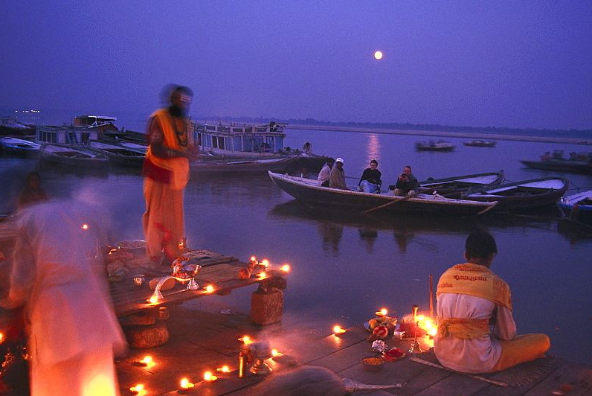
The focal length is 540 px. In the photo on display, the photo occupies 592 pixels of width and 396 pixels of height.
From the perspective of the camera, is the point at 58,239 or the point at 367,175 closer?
the point at 58,239

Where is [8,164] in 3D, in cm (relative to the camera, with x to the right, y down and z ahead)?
(-1486, -175, 2885)

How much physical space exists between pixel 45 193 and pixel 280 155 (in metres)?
24.5

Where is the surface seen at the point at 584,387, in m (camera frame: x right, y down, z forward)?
(1.90, 1.25, 3.50)

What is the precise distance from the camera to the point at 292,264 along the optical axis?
1040cm

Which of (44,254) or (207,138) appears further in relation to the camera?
(207,138)

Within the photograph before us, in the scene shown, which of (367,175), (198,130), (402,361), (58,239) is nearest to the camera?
(58,239)

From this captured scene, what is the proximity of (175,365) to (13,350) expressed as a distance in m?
1.48

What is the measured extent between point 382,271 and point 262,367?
21.6 ft

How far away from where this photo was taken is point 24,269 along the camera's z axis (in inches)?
134

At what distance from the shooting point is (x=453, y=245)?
41.9 feet

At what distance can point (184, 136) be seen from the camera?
242 inches

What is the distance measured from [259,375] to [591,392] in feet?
7.10

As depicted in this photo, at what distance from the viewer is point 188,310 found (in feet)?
23.9

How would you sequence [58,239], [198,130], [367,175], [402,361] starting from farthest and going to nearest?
[198,130] → [367,175] → [402,361] → [58,239]

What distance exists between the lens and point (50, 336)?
3.38 metres

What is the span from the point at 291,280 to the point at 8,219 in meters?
4.47

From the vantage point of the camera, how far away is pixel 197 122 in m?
35.4

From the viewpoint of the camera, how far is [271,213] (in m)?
16.9

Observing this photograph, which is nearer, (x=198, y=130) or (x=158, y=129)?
(x=158, y=129)

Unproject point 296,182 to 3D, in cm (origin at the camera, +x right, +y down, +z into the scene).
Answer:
(2, -49, 1755)

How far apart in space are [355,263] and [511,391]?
7.16 meters

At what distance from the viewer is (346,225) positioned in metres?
15.0
